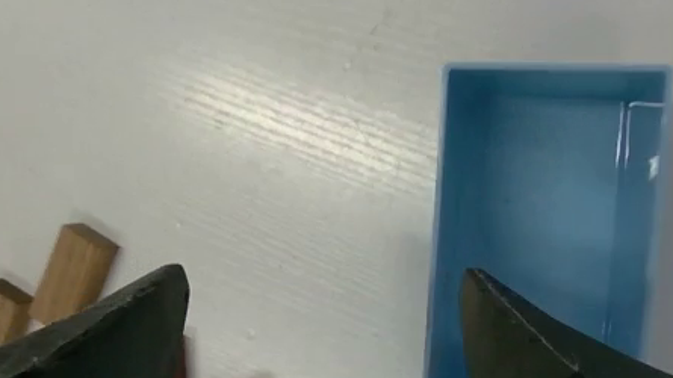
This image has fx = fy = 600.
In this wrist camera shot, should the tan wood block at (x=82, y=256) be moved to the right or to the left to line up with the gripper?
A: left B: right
B: right
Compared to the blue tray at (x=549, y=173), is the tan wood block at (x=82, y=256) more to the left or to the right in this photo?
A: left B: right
A: left
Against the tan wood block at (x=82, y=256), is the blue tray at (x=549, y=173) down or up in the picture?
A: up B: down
A: up
